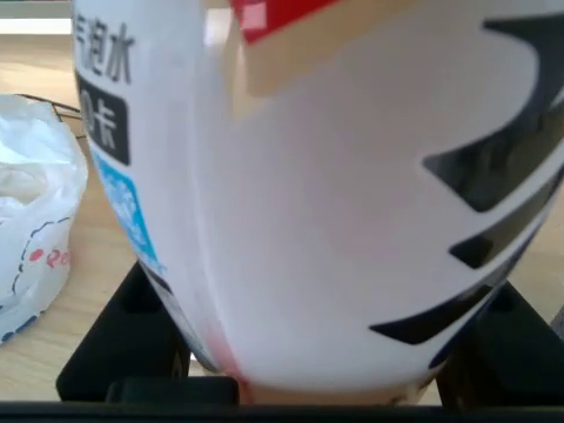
distance camera to the bottle at 373,176 (cm) = 4.9
distance camera to the point at 180,268 (cm) = 6.1
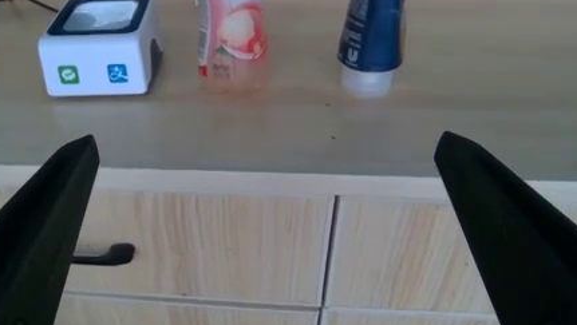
distance camera to the black handle at 123,253 (cm) = 33.9
distance camera to the point at 259,252 (cm) = 35.2
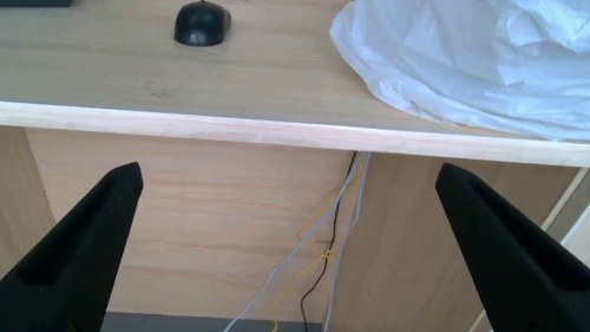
distance camera to the point at 103,97 (cm) = 27.5
distance camera to the point at 398,254 (cm) = 67.3
